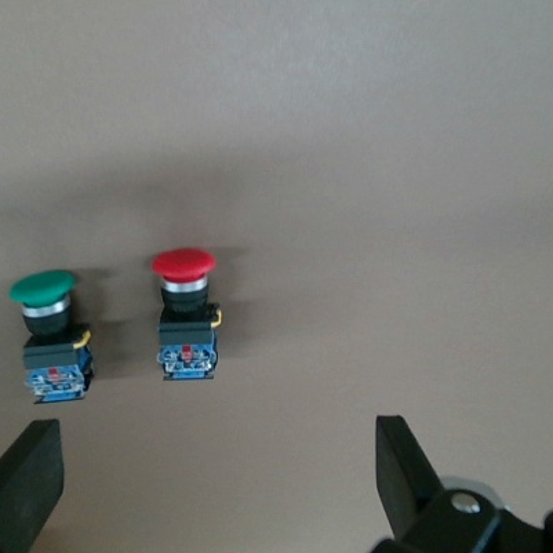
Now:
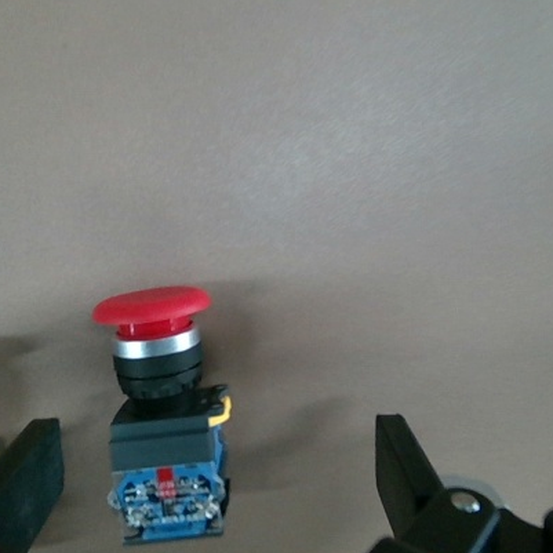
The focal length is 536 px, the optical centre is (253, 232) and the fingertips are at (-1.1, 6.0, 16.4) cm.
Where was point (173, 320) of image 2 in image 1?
[194, 274]
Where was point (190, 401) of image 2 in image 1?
[201, 313]
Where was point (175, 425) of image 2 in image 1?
[193, 325]
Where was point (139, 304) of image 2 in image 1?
[176, 265]
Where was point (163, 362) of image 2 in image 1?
[188, 295]
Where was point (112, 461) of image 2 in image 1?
[159, 340]
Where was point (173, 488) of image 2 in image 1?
[190, 355]
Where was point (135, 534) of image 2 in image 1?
[169, 375]
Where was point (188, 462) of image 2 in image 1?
[198, 343]
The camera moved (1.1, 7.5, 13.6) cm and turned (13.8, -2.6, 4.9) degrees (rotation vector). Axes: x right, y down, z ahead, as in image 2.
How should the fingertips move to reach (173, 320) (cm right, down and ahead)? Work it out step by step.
Match in image 1: (194, 274)
Lens distortion: small
With the camera's turn undone = (194, 274) rotated by (-13.8, 2.6, -4.9) degrees = (226, 413)
Shift in y = 413 - 320 = 93 px
Pixels from centre = 413 - 232 = 181 px
Depth = (focal length * move down - pixels from centre * move ahead) / shift = (536 * 7.5 - 181 * 13.6) / 93 = (4020 - 2461.6) / 93 = 1558.4 / 93 = 16.8 cm
Right of the camera = (x - centre x) * depth / focal length = (173 - 253) * 16.8 / 536 = -2.5 cm
Down from the camera = (y - centre y) * depth / focal length = (320 - 232) * 16.8 / 536 = 2.8 cm
From the fingertips = (right, down, depth) - fingertips = (-2.5, 2.8, 16.8) - (-1.1, 6.0, 16.4) = (-1.4, -3.2, 0.4) cm
Between the fingers? no
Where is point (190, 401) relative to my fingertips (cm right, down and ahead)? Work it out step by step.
Match in image 1: (201, 313)
Lens distortion: small
With the camera's turn undone = (201, 313) rotated by (-13.8, 2.6, -4.9) degrees = (236, 456)
Shift in y = 456 - 401 = 55 px
Pixels from centre = 456 - 232 = 224 px
Depth = (focal length * move down - pixels from centre * move ahead) / shift = (536 * 7.5 - 224 * 13.6) / 55 = (4020 - 3046.4) / 55 = 973.6 / 55 = 17.7 cm
Right of the camera = (x - centre x) * depth / focal length = (190 - 253) * 17.7 / 536 = -2.1 cm
Down from the camera = (y - centre y) * depth / focal length = (401 - 232) * 17.7 / 536 = 5.6 cm
From the fingertips = (right, down, depth) - fingertips = (-2.1, 5.6, 17.7) - (-1.1, 6.0, 16.4) = (-1.0, -0.4, 1.3) cm
Between the fingers? maybe
